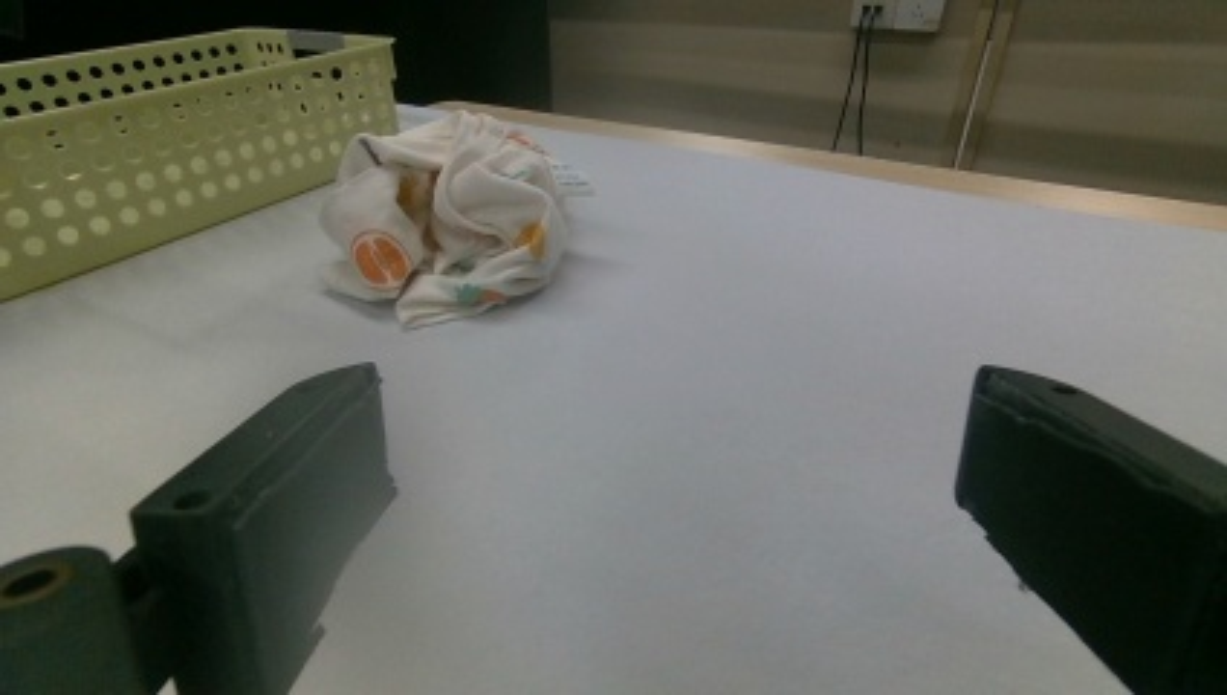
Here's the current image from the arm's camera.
> Determine whether the cloth is narrower than 53 mm.
no
> Let me check the distance from the pale yellow perforated basket @ (163,134) to the cloth @ (441,215). (in millimetres)
About 189 mm, straight-line.
> How far into the scene is the pale yellow perforated basket, counting from the camera (millimetres)?
That's 346 mm.
